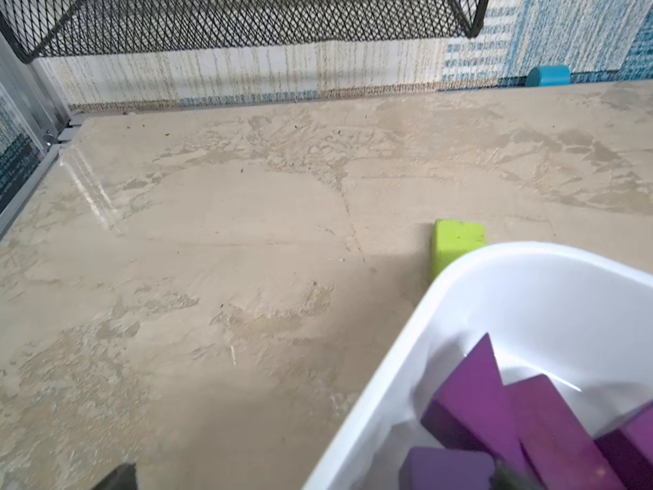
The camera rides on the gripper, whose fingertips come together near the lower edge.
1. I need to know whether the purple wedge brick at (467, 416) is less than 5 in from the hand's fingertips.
Yes
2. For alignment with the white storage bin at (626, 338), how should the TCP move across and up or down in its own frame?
Right 5 in, up 0 in
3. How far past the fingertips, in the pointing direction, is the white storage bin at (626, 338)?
Approx. 2 in
